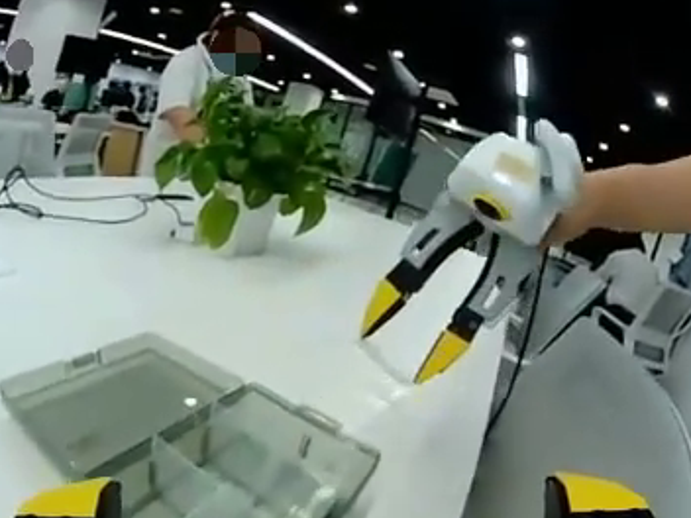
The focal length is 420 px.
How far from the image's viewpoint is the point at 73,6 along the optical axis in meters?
3.69

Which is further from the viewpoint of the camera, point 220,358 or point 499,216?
point 220,358

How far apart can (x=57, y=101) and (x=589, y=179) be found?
4017mm

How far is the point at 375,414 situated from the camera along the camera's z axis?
38.5 centimetres

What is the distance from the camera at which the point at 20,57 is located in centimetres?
254.6

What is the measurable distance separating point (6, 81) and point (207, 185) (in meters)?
3.61

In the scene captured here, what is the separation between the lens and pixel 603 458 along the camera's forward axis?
23.4cm

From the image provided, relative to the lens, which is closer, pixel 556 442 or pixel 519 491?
pixel 519 491

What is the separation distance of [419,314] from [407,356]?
7.59 inches

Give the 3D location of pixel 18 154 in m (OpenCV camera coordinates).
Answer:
(-0.895, -0.322, 0.857)

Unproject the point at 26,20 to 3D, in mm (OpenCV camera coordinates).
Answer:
(-3779, -3075, 3264)

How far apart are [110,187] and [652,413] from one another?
1.18 m

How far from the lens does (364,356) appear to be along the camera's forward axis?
0.50 metres

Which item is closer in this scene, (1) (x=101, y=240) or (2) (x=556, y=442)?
(2) (x=556, y=442)

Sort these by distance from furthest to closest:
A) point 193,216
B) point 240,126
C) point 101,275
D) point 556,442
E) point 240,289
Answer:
point 193,216
point 240,126
point 240,289
point 101,275
point 556,442

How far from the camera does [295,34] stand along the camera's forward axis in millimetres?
4842

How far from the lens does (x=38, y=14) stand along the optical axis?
336.0cm

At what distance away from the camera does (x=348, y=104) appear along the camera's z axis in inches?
204.85

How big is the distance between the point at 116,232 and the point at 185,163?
17.7 cm

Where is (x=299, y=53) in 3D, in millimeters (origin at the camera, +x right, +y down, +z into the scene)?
(-607, -2872, 5237)

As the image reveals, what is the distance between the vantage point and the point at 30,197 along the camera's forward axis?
2.325ft

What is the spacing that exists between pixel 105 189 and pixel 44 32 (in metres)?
4.80

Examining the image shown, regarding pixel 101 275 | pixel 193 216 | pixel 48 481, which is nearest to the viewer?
pixel 48 481
